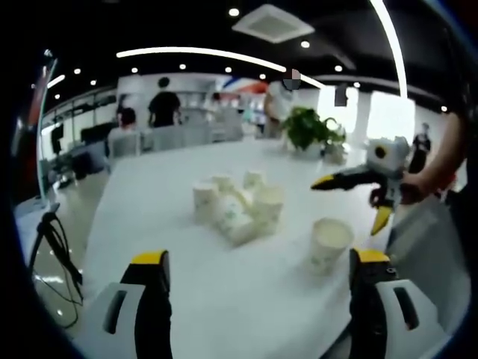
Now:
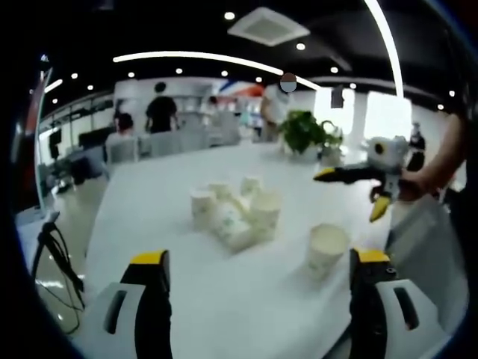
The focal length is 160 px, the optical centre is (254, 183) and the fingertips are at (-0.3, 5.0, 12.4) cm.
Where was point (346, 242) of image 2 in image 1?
[349, 237]
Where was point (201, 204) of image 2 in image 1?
[203, 196]
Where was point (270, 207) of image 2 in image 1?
[273, 200]
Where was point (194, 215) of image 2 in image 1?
[196, 207]
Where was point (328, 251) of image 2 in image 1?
[331, 245]
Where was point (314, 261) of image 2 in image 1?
[317, 255]
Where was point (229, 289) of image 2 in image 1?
[229, 283]
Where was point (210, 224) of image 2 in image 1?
[212, 216]
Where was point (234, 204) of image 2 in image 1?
[236, 197]
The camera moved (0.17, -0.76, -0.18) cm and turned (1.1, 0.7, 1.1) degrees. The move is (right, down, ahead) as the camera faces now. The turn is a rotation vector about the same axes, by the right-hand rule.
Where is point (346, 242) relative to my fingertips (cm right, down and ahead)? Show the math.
Match in image 1: (349, 237)
Lens distortion: too large to triangulate
Depth ≈ 20.7 cm
Right of the camera ≈ 14.2 cm
Down from the camera ≈ 9.2 cm
Offset = (right, down, depth) - fingertips = (14.2, 9.2, 20.7) - (-0.3, 5.0, 12.4) = (14.5, 4.2, 8.3) cm
Would the fingertips close on that exact spot? no
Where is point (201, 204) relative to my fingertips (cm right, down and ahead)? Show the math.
Match in image 1: (203, 196)
Lens distortion: small
Without the rotation = (203, 196) rotated by (-1.1, -0.7, -1.1) degrees = (201, 200)
Parallax in y = 200 - 204 = -4 px, too small to triangulate
Depth ≈ 31.9 cm
Right of the camera ≈ -11.2 cm
Down from the camera ≈ 4.3 cm
Offset = (right, down, depth) - fingertips = (-11.2, 4.3, 31.9) - (-0.3, 5.0, 12.4) = (-10.9, -0.7, 19.5) cm
Would the fingertips close on that exact spot? no
